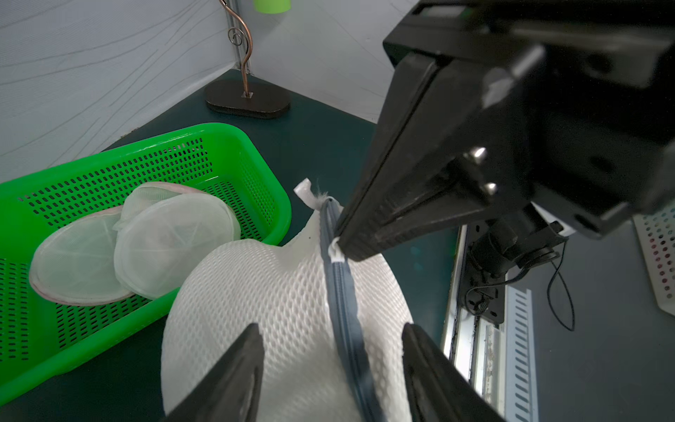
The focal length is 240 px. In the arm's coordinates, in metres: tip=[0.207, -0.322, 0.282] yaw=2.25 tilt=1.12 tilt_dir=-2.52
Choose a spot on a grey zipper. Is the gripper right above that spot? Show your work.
Grey zipper: at (343, 305)
Where the gripper would land: (333, 338)
Offset right in the image ≈ 0.004 m
Offset up in the image ≈ 0.011 m
Image right, in the arm's axes = (cos(yaw), sin(yaw)) = (cos(2.25), sin(2.25)) = (-0.628, 0.778)
Image up, in the arm's axes = (-sin(yaw), cos(yaw)) = (-0.778, -0.628)
Move = offset right * image right + offset up * image up = 0.004 * (-0.628, 0.778) + 0.011 * (-0.778, -0.628) = (-0.011, -0.004) m
Goal = tip + move = (0.207, -0.322) + (-0.011, -0.004) = (0.196, -0.326) m
Length of the move = sqrt((-0.011)^2 + (-0.004)^2) = 0.012 m
Lined up (within 0.02 m)? 0.012 < 0.02, so yes
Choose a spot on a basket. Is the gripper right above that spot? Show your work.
Basket: at (207, 157)
Where the gripper would land: (333, 338)
Offset right in the image ≈ -0.211 m
Offset up in the image ≈ 0.314 m
Image right, in the arm's axes = (cos(yaw), sin(yaw)) = (cos(2.25), sin(2.25)) = (-0.628, 0.778)
Image up, in the arm's axes = (-sin(yaw), cos(yaw)) = (-0.778, -0.628)
Move = offset right * image right + offset up * image up = -0.211 * (-0.628, 0.778) + 0.314 * (-0.778, -0.628) = (-0.112, -0.361) m
Goal = tip + move = (0.207, -0.322) + (-0.112, -0.361) = (0.095, -0.683) m
Length of the move = sqrt((-0.112)^2 + (-0.361)^2) = 0.378 m
Lined up (within 0.02 m)? 0.378 >= 0.02, so no
